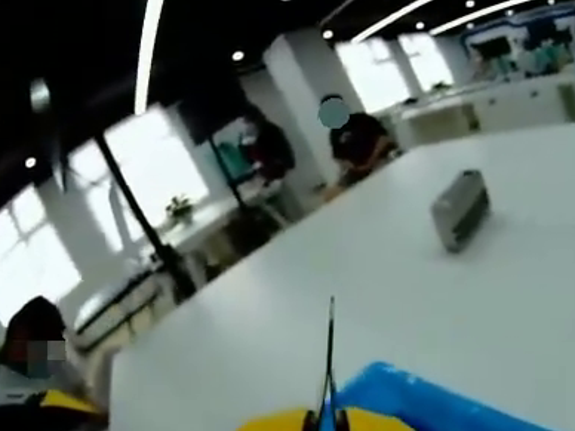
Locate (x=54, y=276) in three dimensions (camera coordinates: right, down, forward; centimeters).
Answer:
(-312.6, 66.5, 327.4)

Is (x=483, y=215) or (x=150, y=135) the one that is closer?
(x=483, y=215)

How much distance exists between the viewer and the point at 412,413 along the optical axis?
0.535 feet

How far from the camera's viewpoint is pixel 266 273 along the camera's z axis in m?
0.617

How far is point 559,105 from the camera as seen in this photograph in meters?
1.496

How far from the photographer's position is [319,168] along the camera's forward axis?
4.392m

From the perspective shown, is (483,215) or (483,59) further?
(483,59)

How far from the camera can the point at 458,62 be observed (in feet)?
17.948

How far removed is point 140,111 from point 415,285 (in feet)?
14.192

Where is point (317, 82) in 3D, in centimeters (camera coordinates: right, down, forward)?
(33.9, -167.7, 367.4)

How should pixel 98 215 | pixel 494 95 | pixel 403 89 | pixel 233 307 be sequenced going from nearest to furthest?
1. pixel 233 307
2. pixel 494 95
3. pixel 98 215
4. pixel 403 89

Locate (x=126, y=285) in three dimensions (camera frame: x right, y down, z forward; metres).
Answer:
(-0.405, 0.160, 0.698)

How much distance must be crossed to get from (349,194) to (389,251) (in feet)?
1.528

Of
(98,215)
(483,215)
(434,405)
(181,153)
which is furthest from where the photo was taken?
(181,153)

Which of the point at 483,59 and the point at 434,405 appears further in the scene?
the point at 483,59

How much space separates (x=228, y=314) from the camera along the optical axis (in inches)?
20.36

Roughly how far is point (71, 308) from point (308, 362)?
4.335 metres

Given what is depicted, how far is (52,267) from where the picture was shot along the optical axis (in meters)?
3.276

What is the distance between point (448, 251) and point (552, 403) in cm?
25.9

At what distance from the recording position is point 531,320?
194mm

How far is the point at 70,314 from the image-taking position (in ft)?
10.892

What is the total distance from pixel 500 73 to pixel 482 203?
5.122 meters

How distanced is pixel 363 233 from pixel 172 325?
437 mm
